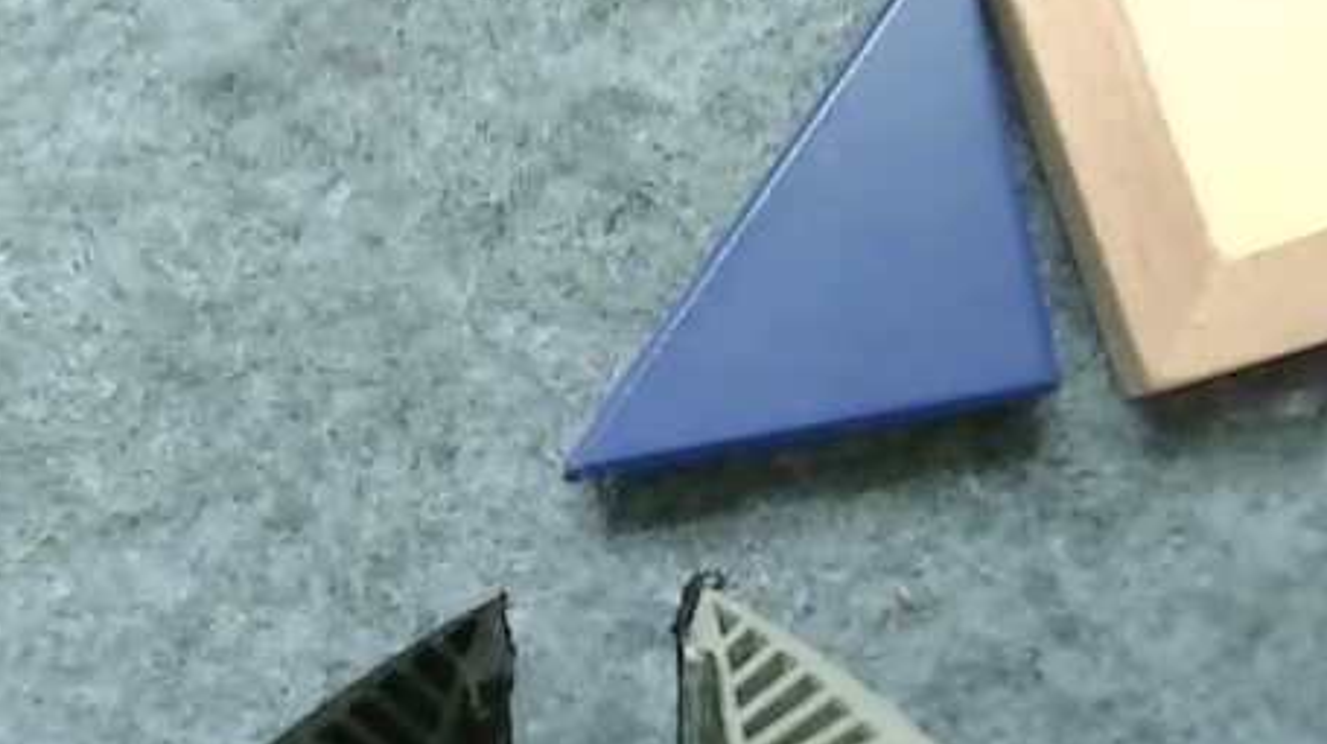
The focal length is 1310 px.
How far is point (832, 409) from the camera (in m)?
0.12
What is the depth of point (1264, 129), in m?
0.13
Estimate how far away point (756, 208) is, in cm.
12.8
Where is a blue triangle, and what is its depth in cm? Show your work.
Pixel: (864, 299)
Edges: (753, 193), (1036, 393)
Size in pixels = sqrt((1036 - 753)^2 + (393 - 193)^2) = 347 px
Physical size: about 3.3 cm
Depth = focal length * physical size / size in pixels = 1310 * 3.3 / 347 = 12.5 cm
